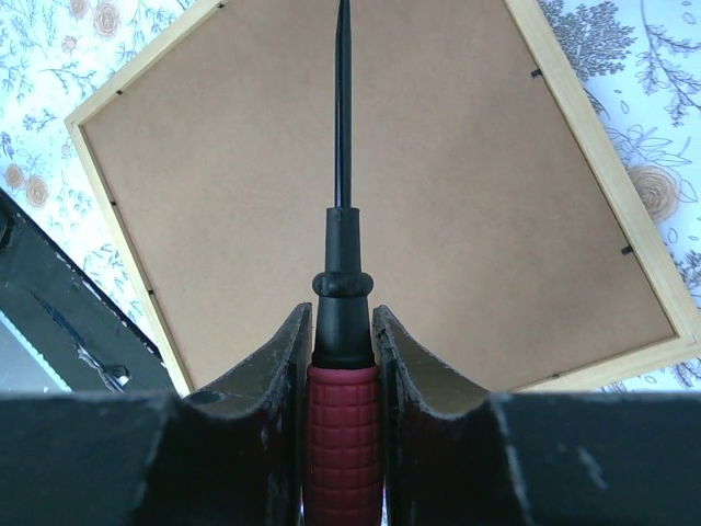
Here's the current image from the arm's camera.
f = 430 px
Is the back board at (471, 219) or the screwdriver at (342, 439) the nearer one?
screwdriver
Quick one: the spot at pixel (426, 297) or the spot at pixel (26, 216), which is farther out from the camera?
spot at pixel (26, 216)
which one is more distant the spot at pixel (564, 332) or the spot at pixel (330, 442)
spot at pixel (564, 332)
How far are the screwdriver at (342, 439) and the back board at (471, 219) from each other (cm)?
24.1
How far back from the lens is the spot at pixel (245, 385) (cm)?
8.3
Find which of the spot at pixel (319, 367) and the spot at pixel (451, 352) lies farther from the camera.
spot at pixel (451, 352)
